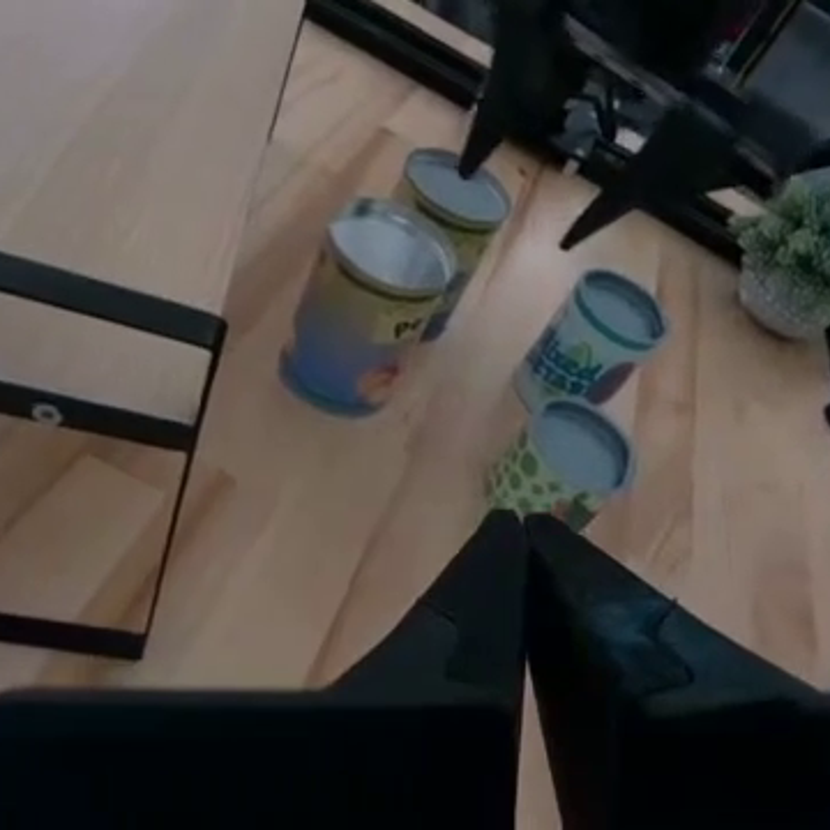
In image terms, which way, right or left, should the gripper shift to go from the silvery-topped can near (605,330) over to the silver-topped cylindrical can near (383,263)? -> left
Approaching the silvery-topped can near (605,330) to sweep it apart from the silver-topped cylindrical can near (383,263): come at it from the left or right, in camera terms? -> left
